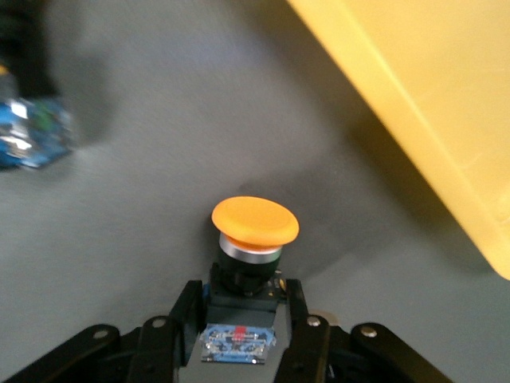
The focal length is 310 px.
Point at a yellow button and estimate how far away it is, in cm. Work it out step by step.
Pixel: (257, 223)
Opposite edges: (213, 223), (297, 223)
Apparent size = 297 - 213 = 84 px
Physical size: about 3.7 cm
Depth = focal length * physical size / apparent size = 310 * 3.7 / 84 = 13.7 cm
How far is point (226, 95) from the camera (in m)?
0.14
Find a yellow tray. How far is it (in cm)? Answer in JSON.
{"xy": [427, 63], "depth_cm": 15.4}
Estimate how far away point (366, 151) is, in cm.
16.5
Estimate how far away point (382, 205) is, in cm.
17.8
